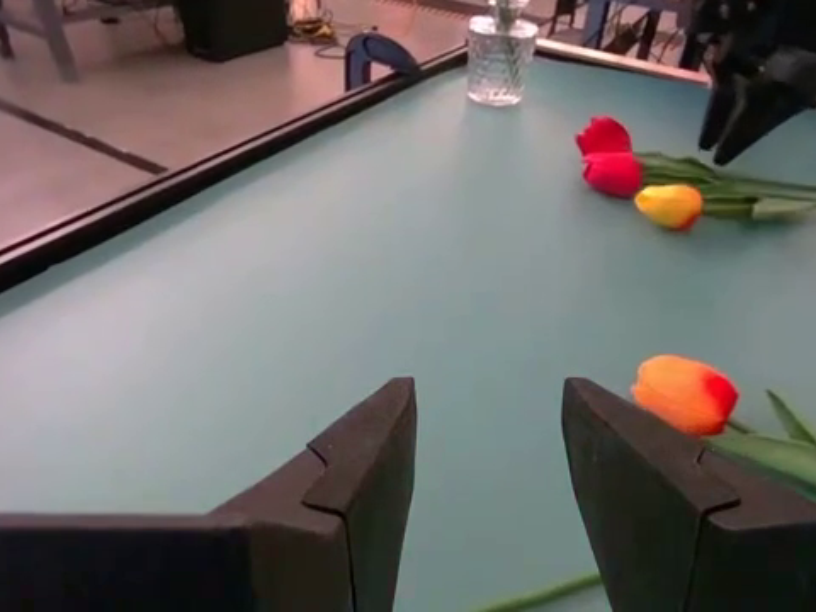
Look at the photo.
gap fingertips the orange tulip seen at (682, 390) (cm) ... 17
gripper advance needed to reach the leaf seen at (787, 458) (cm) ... 12
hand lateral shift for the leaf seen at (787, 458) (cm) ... right: 15
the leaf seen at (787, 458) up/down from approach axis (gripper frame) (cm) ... down: 9
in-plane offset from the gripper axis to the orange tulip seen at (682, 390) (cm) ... right: 10; down: 6
